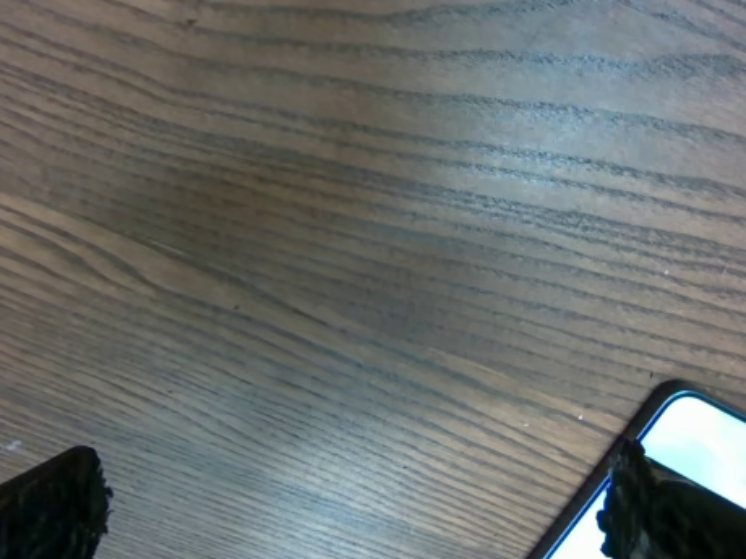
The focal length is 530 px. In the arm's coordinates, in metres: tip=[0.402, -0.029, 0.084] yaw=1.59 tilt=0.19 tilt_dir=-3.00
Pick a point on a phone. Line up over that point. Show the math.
Phone: pixel (699, 438)
Going straight down, the gripper lands at: (369, 323)
Error right in the picture: about 0.114 m
Error up in the picture: about -0.038 m
Picture right, in the arm's axes = (cos(yaw), sin(yaw)) = (cos(1.59), sin(1.59)) = (-0.019, 1.000)
Picture up, in the arm's axes = (-sin(yaw), cos(yaw)) = (-1.000, -0.019)
Move = error right * picture right + error up * picture up = 0.114 * (-0.019, 1.000) + (-0.038) * (-1.000, -0.019) = (0.036, 0.115) m
New position = tip + move = (0.402, -0.029) + (0.036, 0.115) = (0.438, 0.086) m
Distance to move = sqrt(0.036^2 + 0.115^2) = 0.121 m
Already lined up (within 0.02 m)? 0.121 >= 0.02, so no
